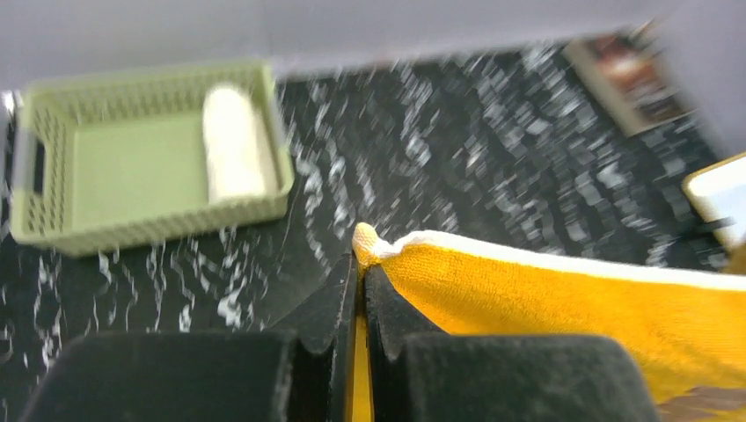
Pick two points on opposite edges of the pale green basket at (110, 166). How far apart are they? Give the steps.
Real size ≈ 22.4 cm
Edge pixels: (137, 72), (156, 242)
Size in pixels = √((156 - 137)² + (242 - 72)²) = 171 px
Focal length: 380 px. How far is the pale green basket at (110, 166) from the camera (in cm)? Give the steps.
Distance from the camera = focal length × real size / size in pixels = 380 × 22.4 / 171 = 49.8 cm
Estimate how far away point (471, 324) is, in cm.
15.3
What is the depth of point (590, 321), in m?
0.149
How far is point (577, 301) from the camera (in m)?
0.146
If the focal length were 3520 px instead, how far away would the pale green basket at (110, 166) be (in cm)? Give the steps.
Distance from the camera = focal length × real size / size in pixels = 3520 × 22.4 / 171 = 461.1 cm
